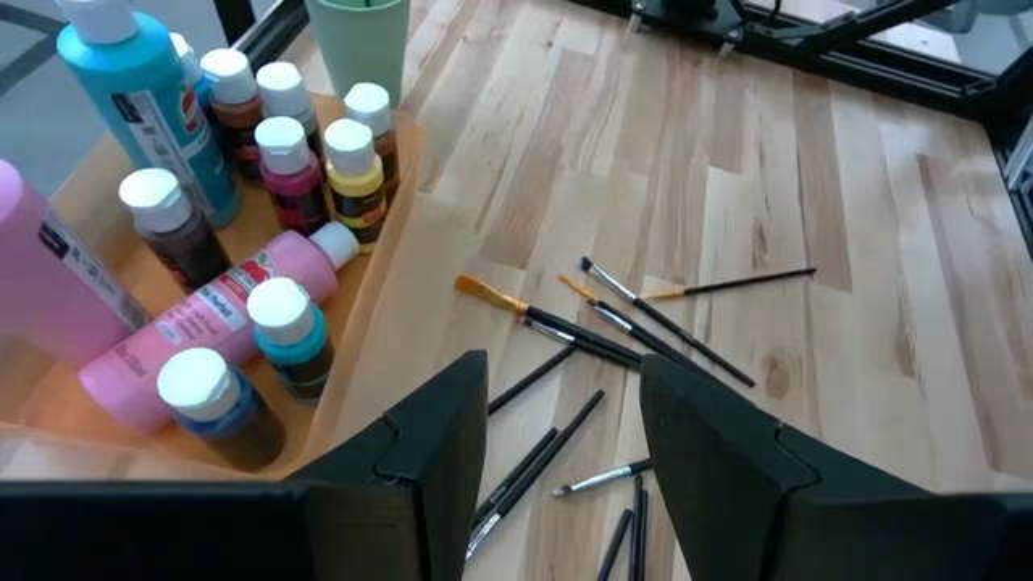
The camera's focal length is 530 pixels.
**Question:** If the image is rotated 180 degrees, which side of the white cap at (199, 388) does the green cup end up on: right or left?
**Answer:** Left

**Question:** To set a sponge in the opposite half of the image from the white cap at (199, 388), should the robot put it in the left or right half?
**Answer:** Right

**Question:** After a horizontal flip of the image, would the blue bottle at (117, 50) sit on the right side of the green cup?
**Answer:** Yes

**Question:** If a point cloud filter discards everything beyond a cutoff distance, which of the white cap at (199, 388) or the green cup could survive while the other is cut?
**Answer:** The white cap

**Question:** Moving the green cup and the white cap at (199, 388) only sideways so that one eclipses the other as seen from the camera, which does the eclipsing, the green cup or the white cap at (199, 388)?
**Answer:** The white cap

